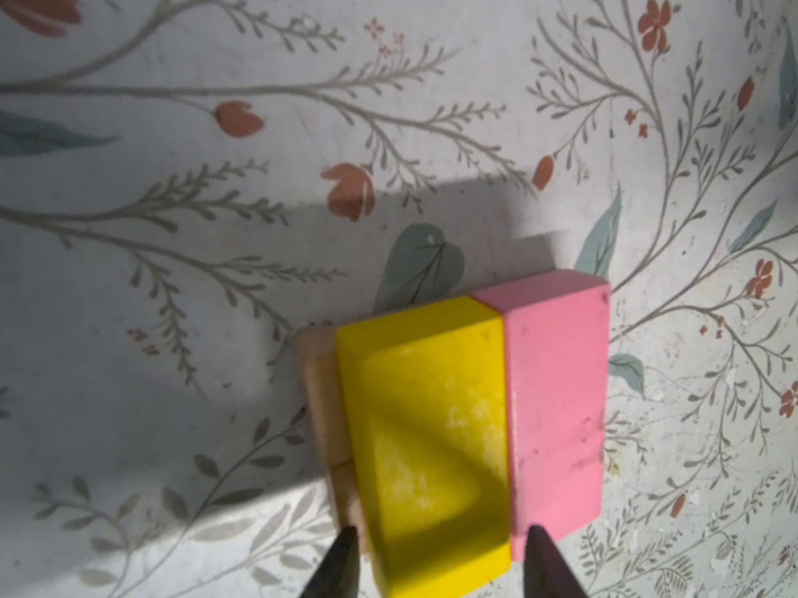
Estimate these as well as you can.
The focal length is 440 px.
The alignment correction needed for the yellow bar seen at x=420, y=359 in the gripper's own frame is 0.3 cm to the left and 4.3 cm up.
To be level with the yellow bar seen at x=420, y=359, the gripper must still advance 0.6 cm.
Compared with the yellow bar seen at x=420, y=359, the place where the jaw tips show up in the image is lower.
